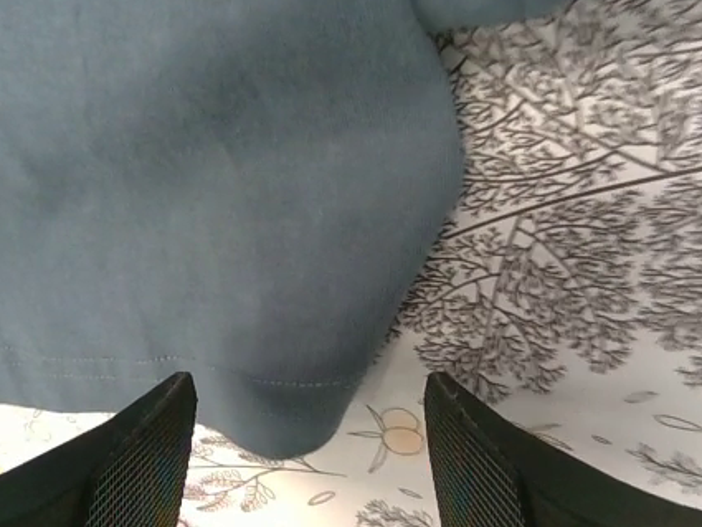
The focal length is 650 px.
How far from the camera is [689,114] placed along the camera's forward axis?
0.377 ft

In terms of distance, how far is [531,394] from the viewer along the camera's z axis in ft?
0.483

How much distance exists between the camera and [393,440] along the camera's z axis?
0.166m

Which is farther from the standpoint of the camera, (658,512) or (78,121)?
(78,121)

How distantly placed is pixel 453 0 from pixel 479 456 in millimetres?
75

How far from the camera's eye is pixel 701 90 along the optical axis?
113 millimetres

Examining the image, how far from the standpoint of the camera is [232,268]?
152mm

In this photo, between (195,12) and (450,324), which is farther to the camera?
(450,324)

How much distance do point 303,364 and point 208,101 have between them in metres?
0.064

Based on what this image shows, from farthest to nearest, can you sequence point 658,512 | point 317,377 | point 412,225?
point 317,377 > point 412,225 > point 658,512

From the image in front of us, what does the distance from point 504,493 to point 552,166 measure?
0.065m

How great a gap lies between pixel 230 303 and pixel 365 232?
0.041 metres

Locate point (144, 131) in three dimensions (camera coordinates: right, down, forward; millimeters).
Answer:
(-45, -29, 140)

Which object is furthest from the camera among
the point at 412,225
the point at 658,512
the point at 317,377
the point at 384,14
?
the point at 317,377

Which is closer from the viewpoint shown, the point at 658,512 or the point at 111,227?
the point at 658,512

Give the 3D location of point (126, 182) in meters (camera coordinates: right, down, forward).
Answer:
(-0.053, -0.019, 0.151)

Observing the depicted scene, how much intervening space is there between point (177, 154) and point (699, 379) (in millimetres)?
119

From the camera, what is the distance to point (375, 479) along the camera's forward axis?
0.174 meters

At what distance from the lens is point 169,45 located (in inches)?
5.01

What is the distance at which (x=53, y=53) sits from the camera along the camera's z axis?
0.139 meters

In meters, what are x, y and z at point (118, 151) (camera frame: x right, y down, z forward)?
(-0.053, -0.025, 0.146)

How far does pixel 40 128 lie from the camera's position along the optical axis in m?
0.148

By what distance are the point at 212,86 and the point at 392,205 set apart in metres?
0.043
